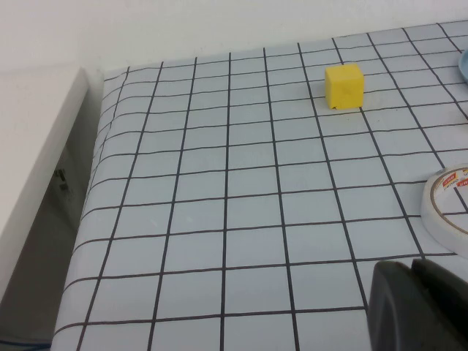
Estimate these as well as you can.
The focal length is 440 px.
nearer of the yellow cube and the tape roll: The tape roll
